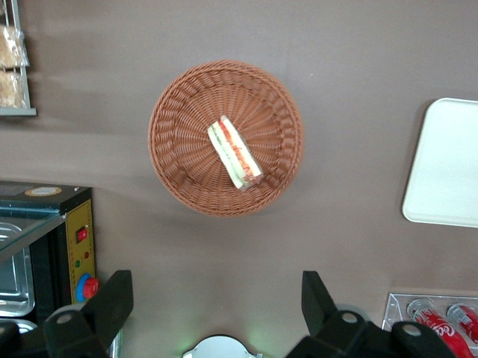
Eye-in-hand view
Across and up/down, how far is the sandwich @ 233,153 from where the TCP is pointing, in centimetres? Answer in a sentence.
You'd go 0 cm to the right and 5 cm up.
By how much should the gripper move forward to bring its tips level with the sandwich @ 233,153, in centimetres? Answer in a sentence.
That'd be 36 cm.
